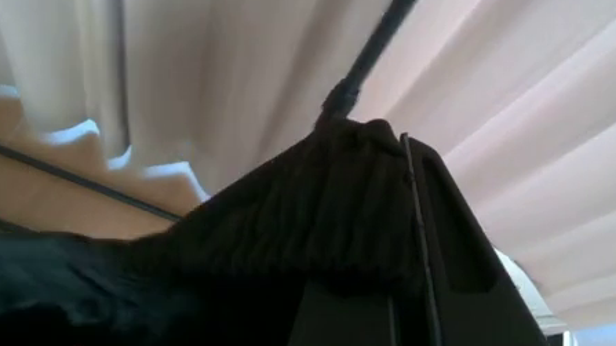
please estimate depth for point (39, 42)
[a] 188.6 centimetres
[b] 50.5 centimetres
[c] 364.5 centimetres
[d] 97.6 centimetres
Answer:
[d] 97.6 centimetres
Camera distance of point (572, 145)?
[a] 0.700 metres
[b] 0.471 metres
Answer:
[a] 0.700 metres
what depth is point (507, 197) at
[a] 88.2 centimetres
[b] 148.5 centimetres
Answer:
[a] 88.2 centimetres
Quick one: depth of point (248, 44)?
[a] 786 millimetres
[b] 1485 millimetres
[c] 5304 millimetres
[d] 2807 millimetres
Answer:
[a] 786 millimetres
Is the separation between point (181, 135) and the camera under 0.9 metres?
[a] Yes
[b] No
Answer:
[b] No
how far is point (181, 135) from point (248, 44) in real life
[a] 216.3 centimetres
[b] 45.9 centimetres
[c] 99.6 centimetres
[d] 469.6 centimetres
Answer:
[b] 45.9 centimetres
